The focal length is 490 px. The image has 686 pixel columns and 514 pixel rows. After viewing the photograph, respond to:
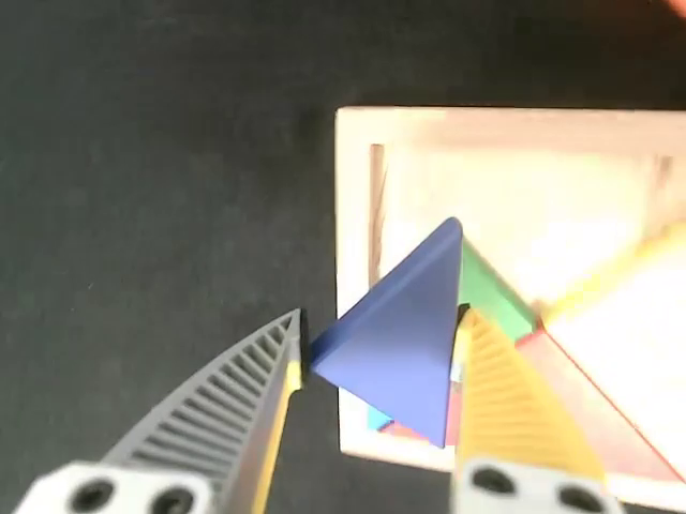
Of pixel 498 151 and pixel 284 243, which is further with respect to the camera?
pixel 284 243

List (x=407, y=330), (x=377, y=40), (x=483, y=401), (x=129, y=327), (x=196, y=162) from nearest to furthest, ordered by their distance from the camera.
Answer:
1. (x=483, y=401)
2. (x=407, y=330)
3. (x=377, y=40)
4. (x=196, y=162)
5. (x=129, y=327)

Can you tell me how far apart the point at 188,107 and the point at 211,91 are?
10mm

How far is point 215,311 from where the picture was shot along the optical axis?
180 millimetres

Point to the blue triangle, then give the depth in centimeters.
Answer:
(406, 322), 11.4 centimeters

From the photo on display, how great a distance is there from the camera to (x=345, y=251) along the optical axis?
0.155 metres

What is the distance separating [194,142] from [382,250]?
0.070 m

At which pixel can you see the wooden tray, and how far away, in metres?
(354, 214), 0.150 metres

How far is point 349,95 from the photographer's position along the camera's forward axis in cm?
14.2

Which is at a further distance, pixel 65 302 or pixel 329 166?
pixel 65 302

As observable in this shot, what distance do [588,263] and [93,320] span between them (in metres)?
0.181

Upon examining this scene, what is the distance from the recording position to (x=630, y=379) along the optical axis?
5.79 inches

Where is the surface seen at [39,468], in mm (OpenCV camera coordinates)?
(-145, 108, 242)

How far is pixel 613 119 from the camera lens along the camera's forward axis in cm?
12.4

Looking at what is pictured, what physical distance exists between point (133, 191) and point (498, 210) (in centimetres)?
12.2

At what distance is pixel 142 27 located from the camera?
15.1 cm

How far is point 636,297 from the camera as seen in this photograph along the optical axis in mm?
139

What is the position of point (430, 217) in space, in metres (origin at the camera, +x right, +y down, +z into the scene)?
(0.030, -0.010, 0.146)

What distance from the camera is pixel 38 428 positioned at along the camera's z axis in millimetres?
231
